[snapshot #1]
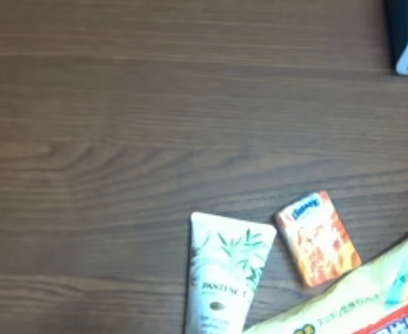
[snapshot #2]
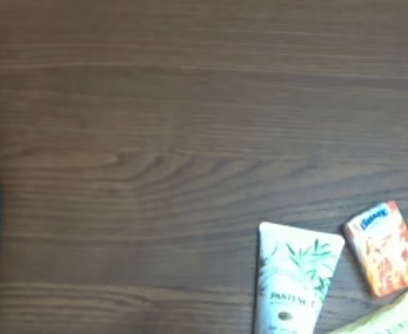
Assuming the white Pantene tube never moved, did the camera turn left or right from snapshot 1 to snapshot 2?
left
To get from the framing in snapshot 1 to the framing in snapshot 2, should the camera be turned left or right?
left
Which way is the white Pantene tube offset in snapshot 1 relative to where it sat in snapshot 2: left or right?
left
